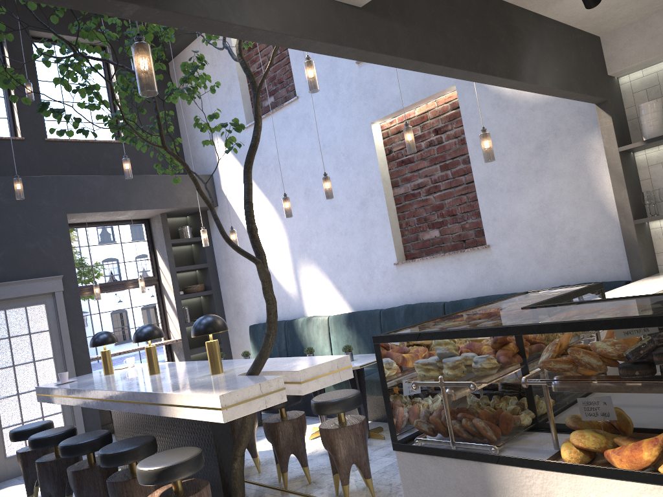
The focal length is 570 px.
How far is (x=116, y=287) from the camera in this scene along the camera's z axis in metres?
8.36

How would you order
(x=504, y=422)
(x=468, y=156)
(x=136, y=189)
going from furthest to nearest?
1. (x=136, y=189)
2. (x=468, y=156)
3. (x=504, y=422)

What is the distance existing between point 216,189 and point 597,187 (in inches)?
227

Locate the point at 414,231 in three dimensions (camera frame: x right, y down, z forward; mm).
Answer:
(914, -241, 6305)

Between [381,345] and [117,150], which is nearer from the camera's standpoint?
[381,345]

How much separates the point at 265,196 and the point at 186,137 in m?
2.28

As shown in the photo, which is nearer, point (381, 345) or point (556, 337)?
point (556, 337)

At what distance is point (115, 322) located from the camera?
8299 millimetres

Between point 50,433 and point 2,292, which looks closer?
point 50,433

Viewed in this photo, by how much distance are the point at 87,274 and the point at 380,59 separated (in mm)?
6735

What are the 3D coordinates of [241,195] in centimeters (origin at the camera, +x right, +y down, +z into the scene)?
(-132, -85, 839)

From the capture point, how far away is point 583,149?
474 centimetres

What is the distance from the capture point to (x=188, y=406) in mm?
3328

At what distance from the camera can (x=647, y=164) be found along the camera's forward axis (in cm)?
440

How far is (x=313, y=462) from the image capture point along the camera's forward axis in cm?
507

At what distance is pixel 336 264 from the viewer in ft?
23.2

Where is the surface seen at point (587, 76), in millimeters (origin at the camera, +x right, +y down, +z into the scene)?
(1822, -1262, 4085)

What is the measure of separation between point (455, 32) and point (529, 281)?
286cm

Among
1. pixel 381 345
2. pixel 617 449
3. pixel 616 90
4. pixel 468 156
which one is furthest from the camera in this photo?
pixel 468 156

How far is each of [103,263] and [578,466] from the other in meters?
7.78

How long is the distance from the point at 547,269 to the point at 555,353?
11.8ft

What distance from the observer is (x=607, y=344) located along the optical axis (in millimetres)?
1596

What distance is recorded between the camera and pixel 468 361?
1.94 metres
